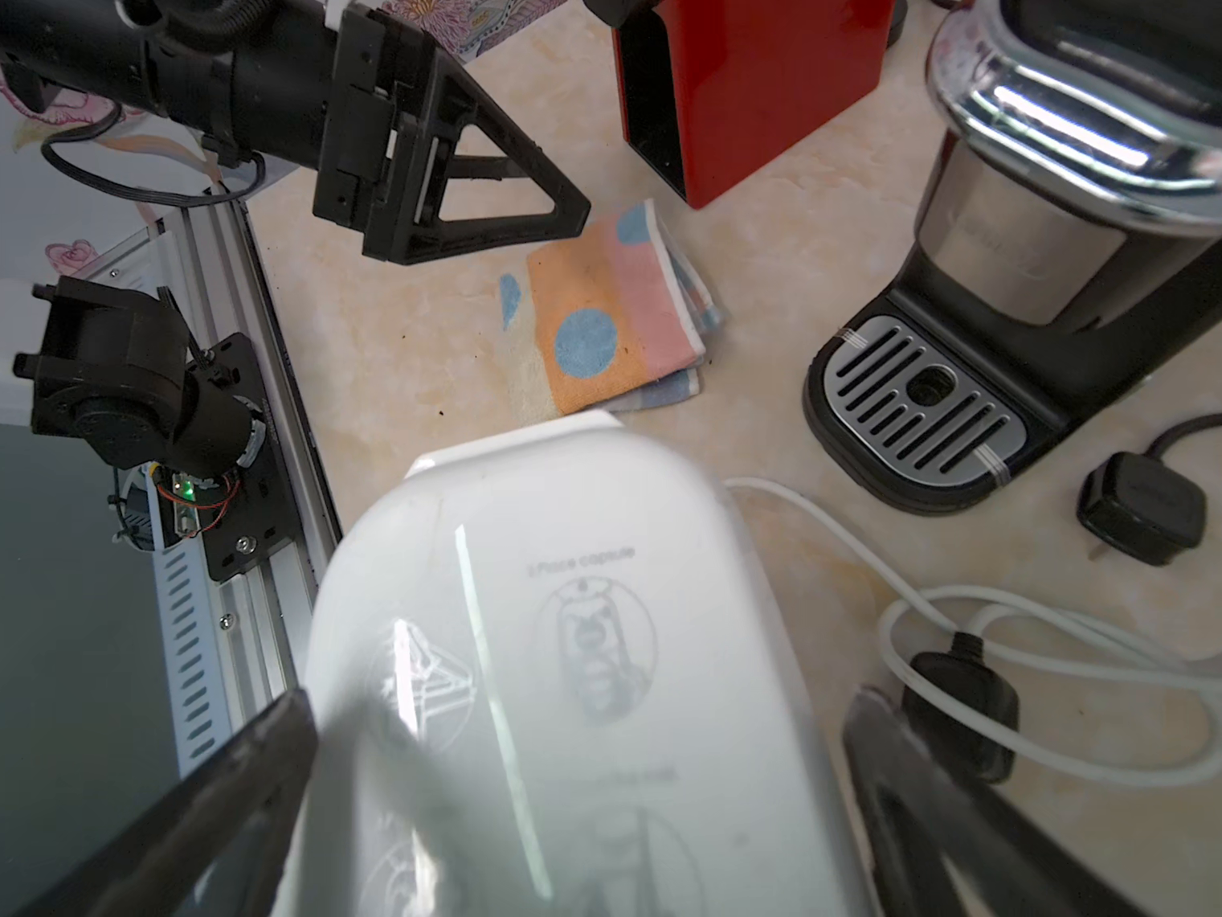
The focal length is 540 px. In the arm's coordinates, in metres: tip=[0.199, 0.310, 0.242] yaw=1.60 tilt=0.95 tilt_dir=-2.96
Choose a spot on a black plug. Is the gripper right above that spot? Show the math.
Black plug: pixel (958, 671)
Spot straight below the gripper: (581, 726)
Offset right in the image ≈ 0.139 m
Offset up in the image ≈ 0.019 m
Image right, in the arm's axes = (cos(yaw), sin(yaw)) = (cos(1.60), sin(1.60)) = (-0.029, 1.000)
Image up, in the arm's axes = (-sin(yaw), cos(yaw)) = (-1.000, -0.029)
Move = offset right × image right + offset up × image up = 0.139 × (-0.029, 1.000) + 0.019 × (-1.000, -0.029) = (-0.023, 0.138) m
Goal = tip + move = (0.199, 0.310) + (-0.023, 0.138) = (0.176, 0.448) m
Distance to move = √((-0.023)² + 0.138²) = 0.140 m
Lined up (within 0.02 m)? 0.140 ≥ 0.02, so no
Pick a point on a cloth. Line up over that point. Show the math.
Cloth: pixel (609, 313)
Spot straight below the gripper: (581, 726)
Offset right in the image ≈ -0.020 m (as if seen from straight overhead; perspective puts the point's pixel right of the landing spot)
Offset up in the image ≈ 0.226 m
Image right, in the arm's axes = (cos(yaw), sin(yaw)) = (cos(1.60), sin(1.60)) = (-0.029, 1.000)
Image up, in the arm's axes = (-sin(yaw), cos(yaw)) = (-1.000, -0.029)
Move = offset right × image right + offset up × image up = -0.020 × (-0.029, 1.000) + 0.226 × (-1.000, -0.029) = (-0.225, -0.027) m
Goal = tip + move = (0.199, 0.310) + (-0.225, -0.027) = (-0.026, 0.283) m
Distance to move = √((-0.225)² + (-0.027)²) = 0.227 m
Already lined up (within 0.02 m)? 0.227 ≥ 0.02, so no
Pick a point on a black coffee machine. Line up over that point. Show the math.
Black coffee machine: pixel (1150, 92)
Spot straight below the gripper: (581, 726)
Offset right in the image ≈ 0.133 m
Offset up in the image ≈ 0.120 m
Image right, in the arm's axes = (cos(yaw), sin(yaw)) = (cos(1.60), sin(1.60)) = (-0.029, 1.000)
Image up, in the arm's axes = (-sin(yaw), cos(yaw)) = (-1.000, -0.029)
Move = offset right × image right + offset up × image up = 0.133 × (-0.029, 1.000) + 0.120 × (-1.000, -0.029) = (-0.124, 0.130) m
Goal = tip + move = (0.199, 0.310) + (-0.124, 0.130) = (0.075, 0.440) m
Distance to move = √((-0.124)² + 0.130²) = 0.180 m
Already lined up (within 0.02 m)? 0.180 ≥ 0.02, so no
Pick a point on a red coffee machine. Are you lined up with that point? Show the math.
Red coffee machine: pixel (749, 42)
Spot straight below the gripper: (581, 726)
Offset right in the image ≈ 0.084 m
Offset up in the image ≈ 0.359 m
Image right, in the arm's axes = (cos(yaw), sin(yaw)) = (cos(1.60), sin(1.60)) = (-0.029, 1.000)
Image up, in the arm's axes = (-sin(yaw), cos(yaw)) = (-1.000, -0.029)
Move = offset right × image right + offset up × image up = 0.084 × (-0.029, 1.000) + 0.359 × (-1.000, -0.029) = (-0.361, 0.074) m
Goal = tip + move = (0.199, 0.310) + (-0.361, 0.074) = (-0.162, 0.384) m
Distance to move = √((-0.361)² + 0.074²) = 0.369 m
Lined up (within 0.02 m)? 0.369 ≥ 0.02, so no
